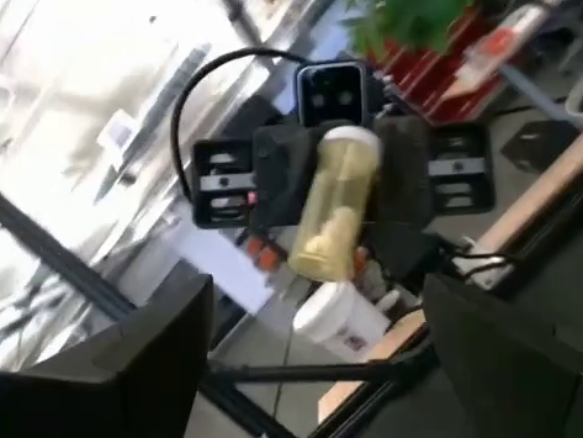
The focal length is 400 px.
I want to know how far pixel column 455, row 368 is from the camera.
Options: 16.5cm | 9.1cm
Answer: 9.1cm
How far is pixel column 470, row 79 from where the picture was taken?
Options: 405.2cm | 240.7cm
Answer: 240.7cm
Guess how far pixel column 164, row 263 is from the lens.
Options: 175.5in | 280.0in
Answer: 175.5in
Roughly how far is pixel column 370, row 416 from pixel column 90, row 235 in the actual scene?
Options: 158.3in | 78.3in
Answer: 158.3in
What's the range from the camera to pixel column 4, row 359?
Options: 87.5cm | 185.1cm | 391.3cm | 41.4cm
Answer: 391.3cm
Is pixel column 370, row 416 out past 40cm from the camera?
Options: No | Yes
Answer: Yes
